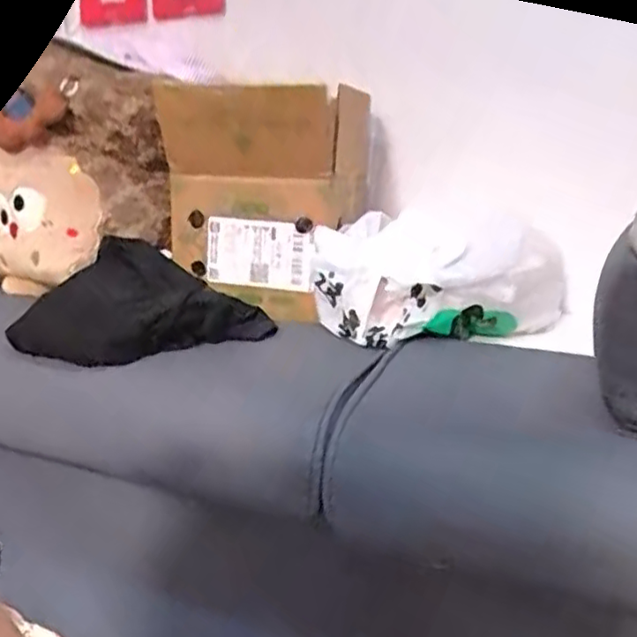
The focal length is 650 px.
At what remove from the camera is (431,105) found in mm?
578

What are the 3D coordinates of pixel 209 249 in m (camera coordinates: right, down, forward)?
(-0.122, -0.078, 0.727)

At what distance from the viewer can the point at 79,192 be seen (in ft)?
2.505

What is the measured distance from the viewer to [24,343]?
0.622m

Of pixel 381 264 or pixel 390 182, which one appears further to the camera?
pixel 390 182

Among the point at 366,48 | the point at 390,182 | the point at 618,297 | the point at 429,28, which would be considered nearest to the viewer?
the point at 618,297

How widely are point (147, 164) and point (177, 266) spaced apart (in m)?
0.135

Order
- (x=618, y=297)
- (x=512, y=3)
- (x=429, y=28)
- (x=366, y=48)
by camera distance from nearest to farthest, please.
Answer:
(x=512, y=3), (x=618, y=297), (x=429, y=28), (x=366, y=48)

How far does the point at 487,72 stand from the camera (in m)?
0.406

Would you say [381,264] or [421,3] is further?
[381,264]

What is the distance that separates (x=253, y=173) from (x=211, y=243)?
0.093 meters

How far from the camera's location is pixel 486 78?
414 millimetres

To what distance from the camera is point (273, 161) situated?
26.90 inches

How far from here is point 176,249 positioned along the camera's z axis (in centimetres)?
74.7

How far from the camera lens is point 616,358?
0.479m

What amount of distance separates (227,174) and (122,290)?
0.166 meters

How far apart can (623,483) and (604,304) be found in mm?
133

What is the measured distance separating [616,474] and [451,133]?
0.986 feet

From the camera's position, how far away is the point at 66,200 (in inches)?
30.01

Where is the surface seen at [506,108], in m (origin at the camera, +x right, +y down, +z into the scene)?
(0.112, -0.125, 0.384)

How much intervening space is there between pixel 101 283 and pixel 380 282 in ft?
0.957

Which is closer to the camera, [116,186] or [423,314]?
[423,314]

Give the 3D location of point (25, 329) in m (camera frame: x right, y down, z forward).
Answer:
(-0.284, 0.011, 0.625)
